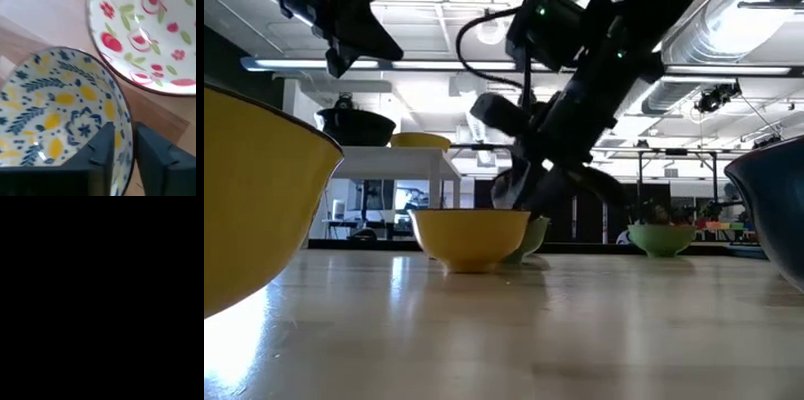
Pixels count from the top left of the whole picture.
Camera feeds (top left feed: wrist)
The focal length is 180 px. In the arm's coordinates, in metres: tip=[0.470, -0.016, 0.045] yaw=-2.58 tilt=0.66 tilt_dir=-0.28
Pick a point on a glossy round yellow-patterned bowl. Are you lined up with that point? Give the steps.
Glossy round yellow-patterned bowl: pixel (59, 116)
Spot straight below the gripper: (146, 125)
Gap right in the picture ≈ -0.077 m
Gap up in the picture ≈ 0.008 m
Picture right, in the arm's axes = (cos(yaw), sin(yaw)) = (cos(-2.58), sin(-2.58)) = (-0.846, -0.533)
Picture up, in the arm's axes = (-sin(yaw), cos(yaw)) = (0.533, -0.846)
Move = gap right × picture right + gap up × picture up = -0.077 × (-0.846, -0.533) + 0.008 × (0.533, -0.846) = (0.069, 0.034) m
Target = tip + move = (0.470, -0.016) + (0.069, 0.034) = (0.539, 0.018) m
Distance to move = √(0.069² + 0.034²) = 0.077 m
Lined up (within 0.02 m)? 0.077 ≥ 0.02, so no
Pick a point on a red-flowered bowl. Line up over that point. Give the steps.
Red-flowered bowl: pixel (186, 43)
Spot straight below the gripper: (146, 125)
Gap right in the picture ≈ 0.035 m
Gap up in the picture ≈ 0.064 m
Picture right, in the arm's axes = (cos(yaw), sin(yaw)) = (cos(-2.58), sin(-2.58)) = (-0.846, -0.533)
Picture up, in the arm's axes = (-sin(yaw), cos(yaw)) = (0.533, -0.846)
Move = gap right × picture right + gap up × picture up = 0.035 × (-0.846, -0.533) + 0.064 × (0.533, -0.846) = (0.005, -0.073) m
Target = tip + move = (0.470, -0.016) + (0.005, -0.073) = (0.475, -0.089) m
Distance to move = √(0.005² + (-0.073)²) = 0.073 m
Already lined up (within 0.02 m)? 0.073 ≥ 0.02, so no
